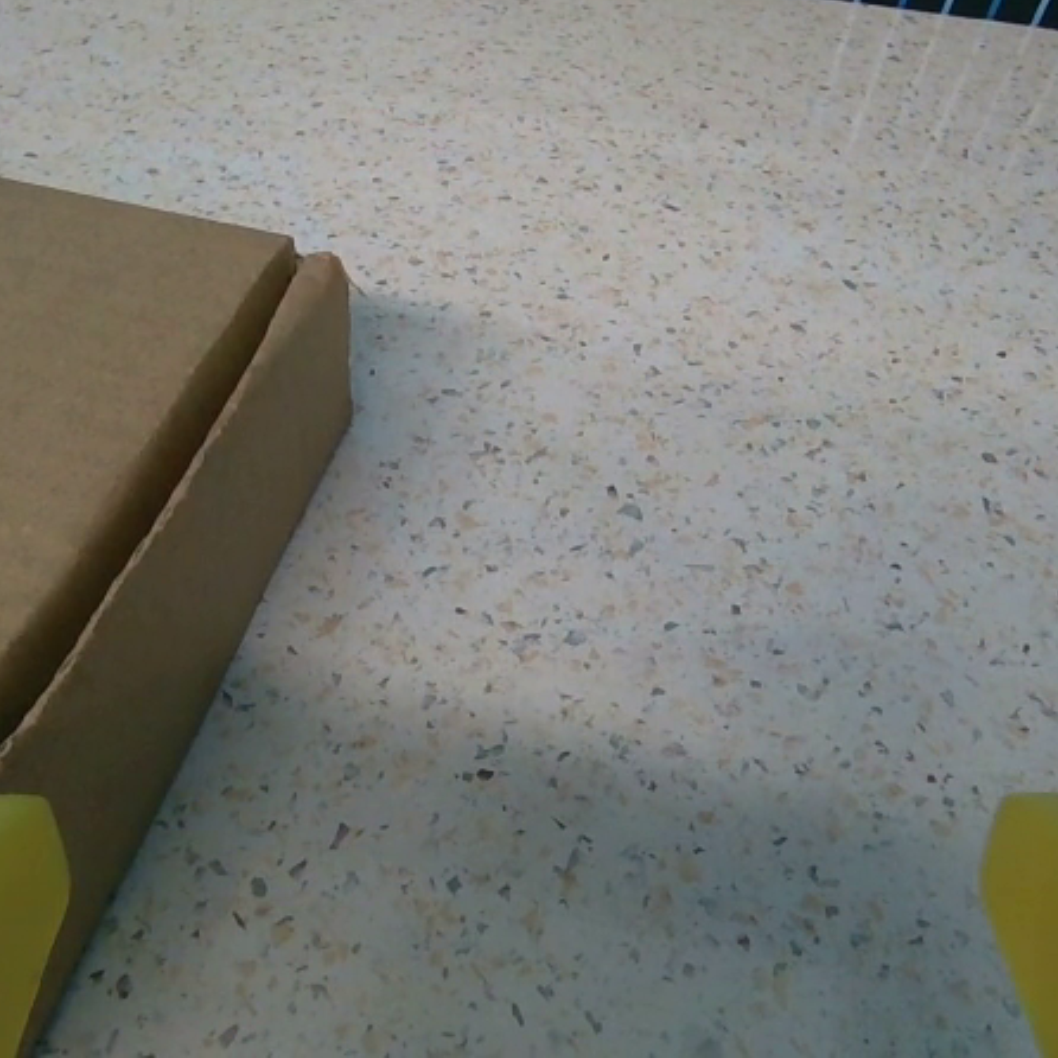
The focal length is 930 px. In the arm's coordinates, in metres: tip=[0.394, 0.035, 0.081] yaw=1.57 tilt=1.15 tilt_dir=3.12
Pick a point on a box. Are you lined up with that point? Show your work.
Box: pixel (46, 418)
Spot straight below the gripper: (494, 998)
Offset right in the picture ≈ -0.074 m
Offset up in the picture ≈ 0.072 m
Picture right, in the arm's axes = (cos(yaw), sin(yaw)) = (cos(1.57), sin(1.57)) = (0.001, 1.000)
Picture up, in the arm's axes = (-sin(yaw), cos(yaw)) = (-1.000, 0.001)
Move = offset right · picture right + offset up · picture up = -0.074 · (0.001, 1.000) + 0.072 · (-1.000, 0.001) = (-0.072, -0.074) m
Target = tip + move = (0.394, 0.035) + (-0.072, -0.074) = (0.322, -0.039) m
Distance to move = √((-0.072)² + (-0.074)²) = 0.103 m
Lined up (within 0.02 m)? 0.103 ≥ 0.02, so no
